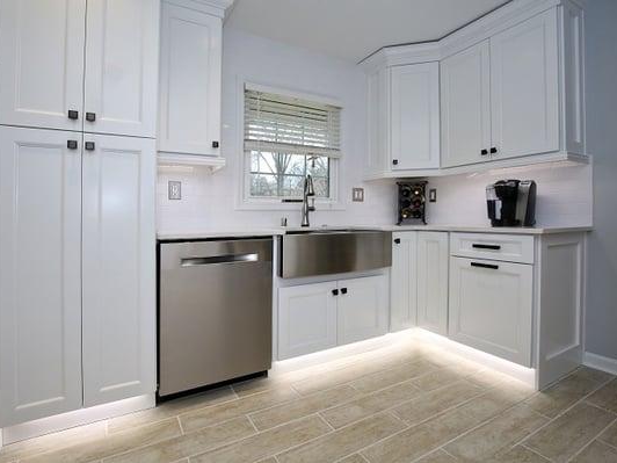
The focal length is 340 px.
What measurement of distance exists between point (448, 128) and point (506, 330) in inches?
63.1

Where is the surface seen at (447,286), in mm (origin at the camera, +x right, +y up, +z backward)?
(1032, -405, -2530)

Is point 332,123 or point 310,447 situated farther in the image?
point 332,123

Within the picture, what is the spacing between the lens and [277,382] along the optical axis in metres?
2.11

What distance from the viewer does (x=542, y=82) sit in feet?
7.19

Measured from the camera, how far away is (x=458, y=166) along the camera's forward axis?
272 cm

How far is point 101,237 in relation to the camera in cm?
160

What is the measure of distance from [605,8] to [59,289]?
141 inches

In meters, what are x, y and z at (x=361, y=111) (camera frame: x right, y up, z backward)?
(0.49, 1.12, -3.16)

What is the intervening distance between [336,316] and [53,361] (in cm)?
161

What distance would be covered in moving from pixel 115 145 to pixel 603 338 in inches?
125

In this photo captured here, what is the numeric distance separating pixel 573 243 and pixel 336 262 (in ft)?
5.10

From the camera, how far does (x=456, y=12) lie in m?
2.40

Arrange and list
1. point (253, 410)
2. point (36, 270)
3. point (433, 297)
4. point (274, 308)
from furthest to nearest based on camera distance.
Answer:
point (433, 297) → point (274, 308) → point (253, 410) → point (36, 270)

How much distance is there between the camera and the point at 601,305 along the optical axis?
228 cm

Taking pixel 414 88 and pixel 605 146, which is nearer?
pixel 605 146

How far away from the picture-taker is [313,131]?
9.74 feet

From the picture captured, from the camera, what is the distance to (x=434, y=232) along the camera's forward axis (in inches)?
103

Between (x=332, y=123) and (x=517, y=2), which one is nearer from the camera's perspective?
(x=517, y=2)

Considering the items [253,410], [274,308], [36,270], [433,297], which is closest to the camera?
[36,270]

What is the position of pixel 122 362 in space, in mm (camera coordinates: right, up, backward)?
(-924, -650, -1664)

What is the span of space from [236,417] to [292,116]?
7.36ft

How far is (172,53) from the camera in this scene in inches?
79.4
